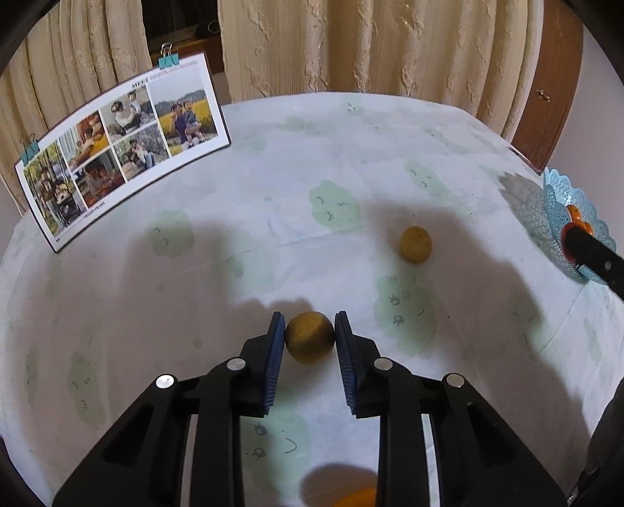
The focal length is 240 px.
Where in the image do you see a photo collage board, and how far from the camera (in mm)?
(121,151), 198 mm

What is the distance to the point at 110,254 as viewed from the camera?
0.178 metres

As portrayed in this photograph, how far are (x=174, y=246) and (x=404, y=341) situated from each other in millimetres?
192

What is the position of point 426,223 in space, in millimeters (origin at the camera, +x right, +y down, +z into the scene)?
(106, -31, 199)

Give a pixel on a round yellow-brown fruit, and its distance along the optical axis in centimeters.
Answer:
(310, 339), 11.0 centimeters

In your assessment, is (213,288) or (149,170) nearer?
(213,288)

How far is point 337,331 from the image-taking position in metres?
0.113

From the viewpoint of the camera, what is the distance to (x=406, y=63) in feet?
1.509

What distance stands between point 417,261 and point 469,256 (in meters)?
0.059

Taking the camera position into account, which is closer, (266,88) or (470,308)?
(470,308)

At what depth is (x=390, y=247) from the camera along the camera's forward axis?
0.599ft

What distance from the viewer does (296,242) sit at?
185mm

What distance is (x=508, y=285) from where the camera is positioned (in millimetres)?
158

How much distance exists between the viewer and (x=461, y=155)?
0.941ft

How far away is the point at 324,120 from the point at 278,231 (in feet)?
0.760

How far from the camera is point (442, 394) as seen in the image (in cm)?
6.2

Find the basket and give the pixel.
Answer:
[554, 210]

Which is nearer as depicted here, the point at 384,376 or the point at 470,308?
the point at 384,376

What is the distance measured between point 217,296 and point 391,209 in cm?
16.4

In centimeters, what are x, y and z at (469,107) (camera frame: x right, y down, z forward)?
(60.4, -56.4, 62.4)

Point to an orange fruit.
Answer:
(359, 499)
